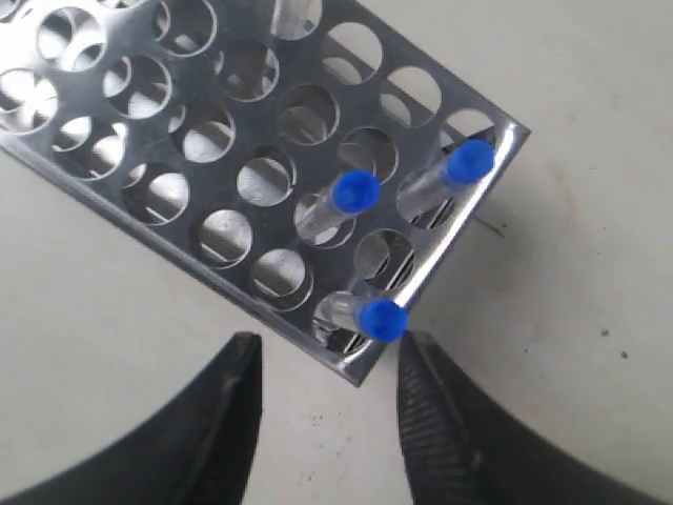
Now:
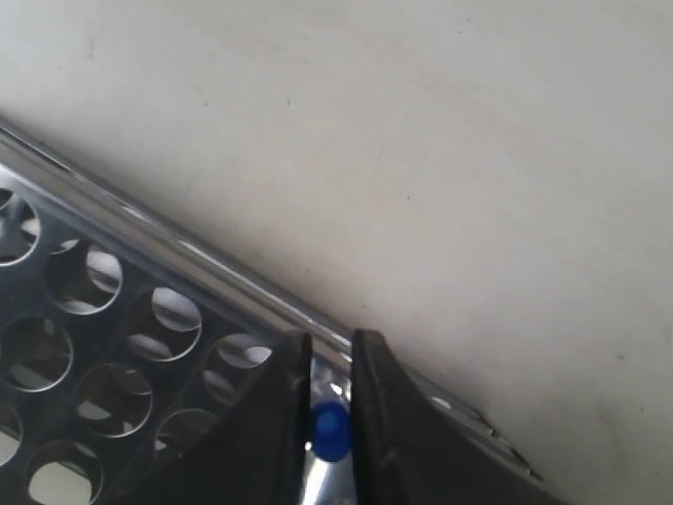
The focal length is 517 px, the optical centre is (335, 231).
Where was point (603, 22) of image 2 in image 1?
out of view
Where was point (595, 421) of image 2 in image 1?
[548, 174]
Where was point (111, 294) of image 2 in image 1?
out of view
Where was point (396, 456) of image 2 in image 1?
on the gripper
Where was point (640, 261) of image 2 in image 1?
[591, 31]
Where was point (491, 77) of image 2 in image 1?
out of view
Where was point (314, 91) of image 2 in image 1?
out of view
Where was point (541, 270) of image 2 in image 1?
[501, 33]
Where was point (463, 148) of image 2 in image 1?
out of view
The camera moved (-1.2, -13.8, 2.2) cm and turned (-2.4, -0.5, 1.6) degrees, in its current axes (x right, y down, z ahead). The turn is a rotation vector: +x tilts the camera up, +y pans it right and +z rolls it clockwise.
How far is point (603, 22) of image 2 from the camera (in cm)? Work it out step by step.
Match in image 1: out of view, so can't triangulate
Depth ≈ 24.9 cm
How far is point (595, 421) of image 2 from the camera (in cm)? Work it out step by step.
Match in image 1: (548, 174)
Lens distortion: small
Without the rotation = (548, 174) rotated by (2.4, 0.5, -1.6) degrees = (553, 146)
Parallax in y = 146 - 421 = -275 px
Pixels from centre = 146 - 231 = -85 px
Depth = (focal length × move down - pixels from centre × move ahead) / parallax = (517 × (-13.8) - (-85) × 2.2) / (-275) = (-7134.6 - (-187)) / (-275) = -6947.6 / (-275) = 25.3 cm
